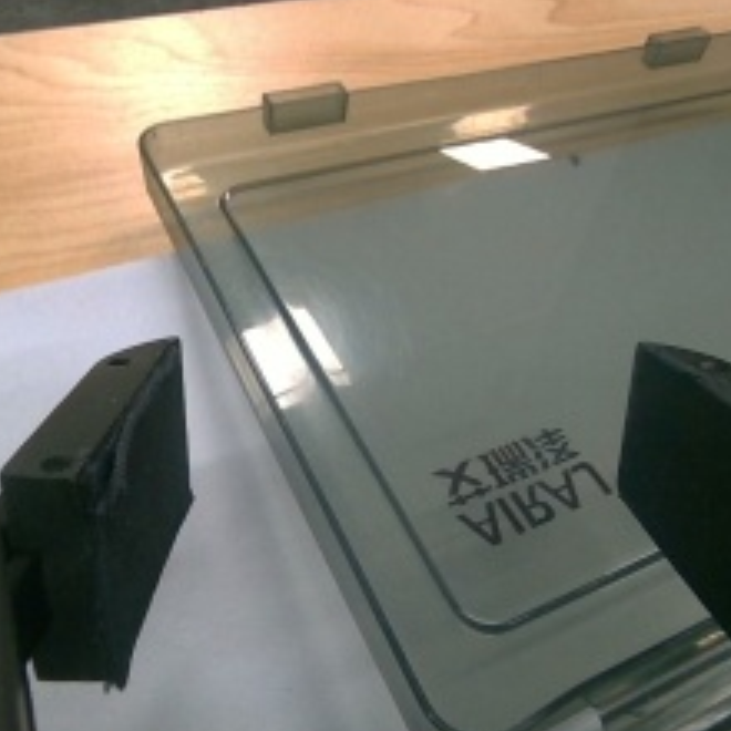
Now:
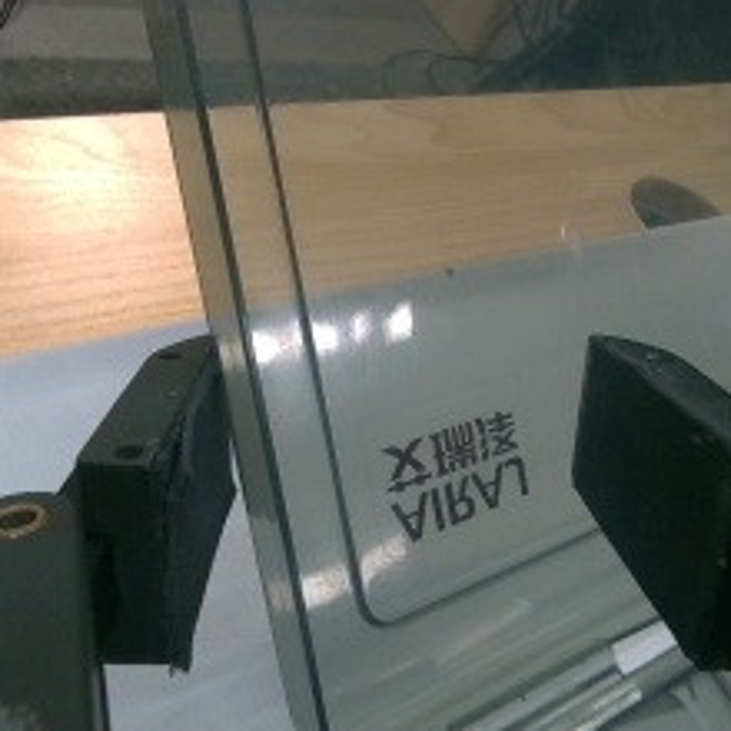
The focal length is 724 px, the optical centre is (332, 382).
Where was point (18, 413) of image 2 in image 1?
[108, 329]
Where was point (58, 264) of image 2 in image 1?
hidden
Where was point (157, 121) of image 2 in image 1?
[244, 15]
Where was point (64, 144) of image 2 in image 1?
[147, 46]
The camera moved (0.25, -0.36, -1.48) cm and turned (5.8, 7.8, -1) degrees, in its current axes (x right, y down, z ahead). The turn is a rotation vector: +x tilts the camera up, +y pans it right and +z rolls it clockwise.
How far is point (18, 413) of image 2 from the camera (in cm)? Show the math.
Match in image 1: (108, 329)
Lens distortion: small
With the camera's turn undone = (108, 329) rotated by (-5.8, -7.8, 1) degrees = (-4, 397)
Disparity in x = -4 - 18 = -22 px
Pixels from centre = -4 - 332 = -336 px
Depth = (focal length * move right - pixels from centre * move ahead) / disparity = (724 * 0.25 - (-336) * (-1.48)) / (-22) = (181 - 497.28) / (-22) = -316.28 / (-22) = 14.4 cm
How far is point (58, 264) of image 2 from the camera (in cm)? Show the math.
Match in image 1: hidden, so can't triangulate
Depth ≈ 19.4 cm
